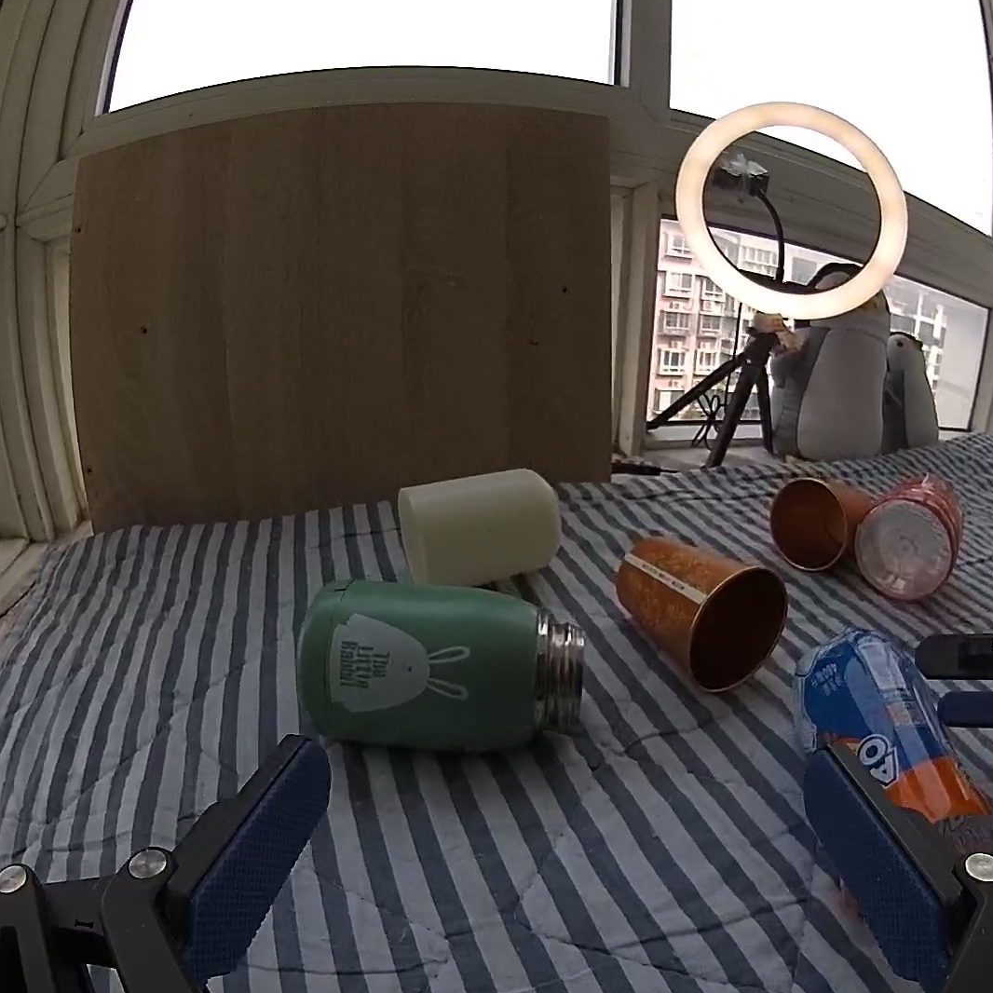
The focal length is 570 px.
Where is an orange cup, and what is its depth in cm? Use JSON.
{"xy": [676, 605], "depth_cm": 29.2}
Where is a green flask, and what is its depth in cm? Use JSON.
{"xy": [402, 665], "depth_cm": 22.4}
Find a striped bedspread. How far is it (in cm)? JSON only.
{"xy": [599, 934], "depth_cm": 17.7}
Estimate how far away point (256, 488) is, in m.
0.477
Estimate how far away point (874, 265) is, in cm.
48.8
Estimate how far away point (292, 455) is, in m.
0.480
